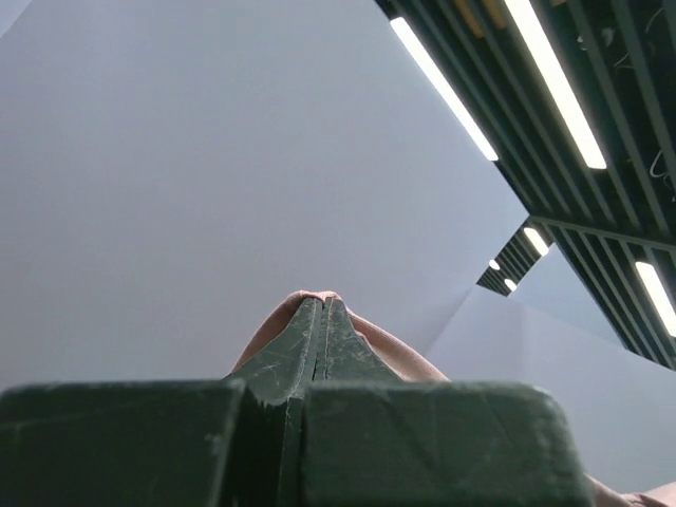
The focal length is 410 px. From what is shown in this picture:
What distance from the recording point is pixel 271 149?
867 millimetres

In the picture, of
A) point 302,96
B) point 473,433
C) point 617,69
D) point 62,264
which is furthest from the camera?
point 617,69

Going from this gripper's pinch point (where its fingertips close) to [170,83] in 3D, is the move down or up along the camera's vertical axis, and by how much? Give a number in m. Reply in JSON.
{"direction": "up", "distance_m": 0.339}

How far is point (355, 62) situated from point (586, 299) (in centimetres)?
156.2

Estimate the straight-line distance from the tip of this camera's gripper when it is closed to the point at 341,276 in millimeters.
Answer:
880

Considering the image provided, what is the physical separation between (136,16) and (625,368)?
1242 millimetres

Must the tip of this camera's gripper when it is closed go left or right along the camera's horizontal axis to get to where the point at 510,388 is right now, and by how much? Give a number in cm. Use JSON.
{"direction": "right", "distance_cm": 2.0}

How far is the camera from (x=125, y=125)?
0.741 metres

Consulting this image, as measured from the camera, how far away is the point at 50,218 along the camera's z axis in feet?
2.406

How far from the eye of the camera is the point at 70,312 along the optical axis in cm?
79.0

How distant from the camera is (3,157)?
680mm

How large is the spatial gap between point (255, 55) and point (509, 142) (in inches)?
68.21

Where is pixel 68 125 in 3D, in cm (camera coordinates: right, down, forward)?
(-47.0, -23.1, 70.4)

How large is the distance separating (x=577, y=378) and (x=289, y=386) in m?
1.127

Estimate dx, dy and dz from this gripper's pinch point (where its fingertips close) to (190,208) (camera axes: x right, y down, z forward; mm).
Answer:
(-297, -119, 682)

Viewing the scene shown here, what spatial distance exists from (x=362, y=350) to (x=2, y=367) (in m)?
0.948

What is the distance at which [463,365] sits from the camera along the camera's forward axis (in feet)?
3.814

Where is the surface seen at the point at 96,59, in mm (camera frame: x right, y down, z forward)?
(-415, -339, 694)

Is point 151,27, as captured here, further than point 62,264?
No

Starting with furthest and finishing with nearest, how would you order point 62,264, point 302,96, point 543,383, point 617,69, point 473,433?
point 617,69, point 543,383, point 302,96, point 62,264, point 473,433

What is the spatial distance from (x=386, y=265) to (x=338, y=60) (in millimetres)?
498

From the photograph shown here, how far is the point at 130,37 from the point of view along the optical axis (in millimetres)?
706

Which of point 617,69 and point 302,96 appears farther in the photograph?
point 617,69

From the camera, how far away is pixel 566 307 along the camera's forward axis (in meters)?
1.800

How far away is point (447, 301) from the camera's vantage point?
3.968 ft

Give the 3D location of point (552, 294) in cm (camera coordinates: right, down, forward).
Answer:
(89.3, 14.6, 172.8)

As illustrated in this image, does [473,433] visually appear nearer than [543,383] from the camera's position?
Yes
